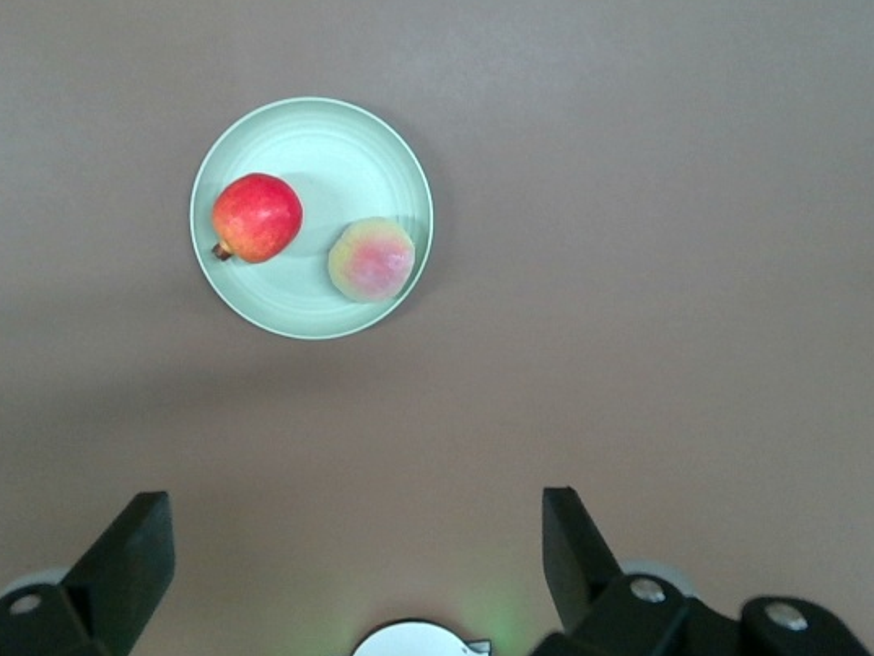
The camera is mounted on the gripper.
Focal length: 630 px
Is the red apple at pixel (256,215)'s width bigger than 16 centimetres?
No.
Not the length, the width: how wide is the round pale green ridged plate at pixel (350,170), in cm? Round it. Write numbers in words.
Twenty-two centimetres.
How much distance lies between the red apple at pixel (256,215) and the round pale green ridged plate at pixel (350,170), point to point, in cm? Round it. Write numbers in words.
Eleven centimetres.
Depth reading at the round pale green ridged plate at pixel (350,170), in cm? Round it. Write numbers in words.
Sixty centimetres.
